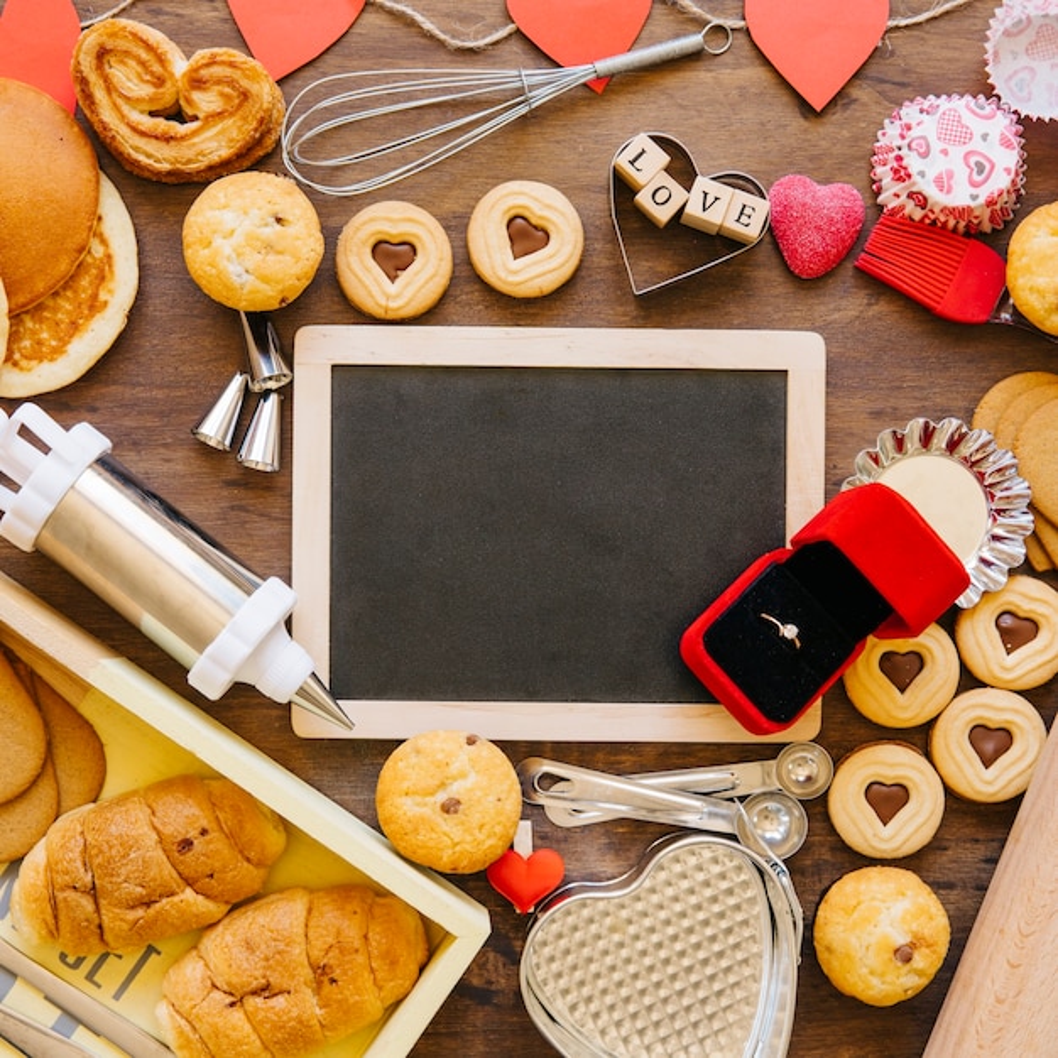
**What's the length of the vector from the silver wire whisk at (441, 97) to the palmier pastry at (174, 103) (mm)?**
115 mm

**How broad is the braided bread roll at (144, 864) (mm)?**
60 mm

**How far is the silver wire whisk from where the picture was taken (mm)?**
709 mm

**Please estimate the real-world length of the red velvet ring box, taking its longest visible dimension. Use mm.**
115 mm

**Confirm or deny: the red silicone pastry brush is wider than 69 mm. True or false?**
False

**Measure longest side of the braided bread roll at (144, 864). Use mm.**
116 mm

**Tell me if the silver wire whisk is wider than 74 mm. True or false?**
False

